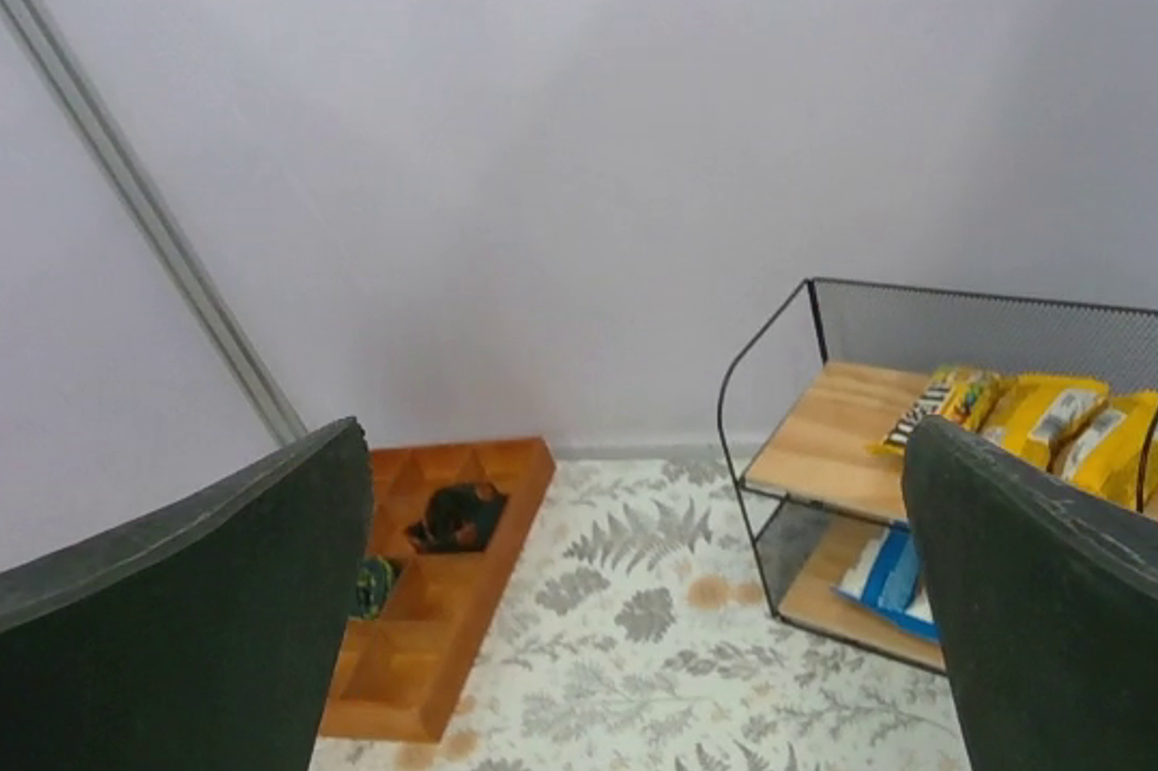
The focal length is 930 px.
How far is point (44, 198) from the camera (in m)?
0.961
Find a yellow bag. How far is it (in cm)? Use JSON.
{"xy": [1045, 406], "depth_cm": 64.2}
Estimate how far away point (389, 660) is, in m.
0.877
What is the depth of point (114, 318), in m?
1.026
